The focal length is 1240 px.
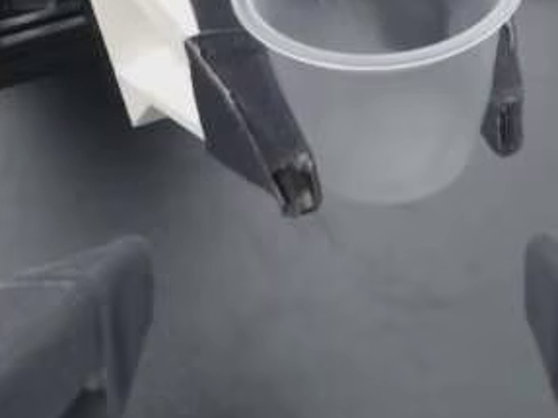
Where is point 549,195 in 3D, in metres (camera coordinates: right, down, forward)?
(0.095, -0.005, 0.432)

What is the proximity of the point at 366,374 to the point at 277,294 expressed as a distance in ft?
0.146

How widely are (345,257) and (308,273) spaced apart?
0.014 metres

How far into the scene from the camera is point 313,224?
42.3 centimetres

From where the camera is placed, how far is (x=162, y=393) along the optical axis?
1.199 ft

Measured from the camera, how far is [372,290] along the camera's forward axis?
396 millimetres

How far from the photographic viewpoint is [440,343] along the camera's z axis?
378 mm

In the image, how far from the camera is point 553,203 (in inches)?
16.86

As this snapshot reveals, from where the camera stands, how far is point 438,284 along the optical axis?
39.8 centimetres

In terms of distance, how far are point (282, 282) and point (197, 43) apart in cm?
21.5

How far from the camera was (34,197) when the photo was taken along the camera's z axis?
1.437ft

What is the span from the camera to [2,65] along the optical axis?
0.264 m

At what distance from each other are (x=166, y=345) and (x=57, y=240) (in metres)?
0.064

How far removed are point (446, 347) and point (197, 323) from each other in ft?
0.253

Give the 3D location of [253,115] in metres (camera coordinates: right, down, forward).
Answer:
(-0.004, -0.014, 0.184)

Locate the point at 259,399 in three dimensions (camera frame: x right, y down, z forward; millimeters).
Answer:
(-6, 55, 362)

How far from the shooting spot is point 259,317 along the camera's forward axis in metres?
0.389
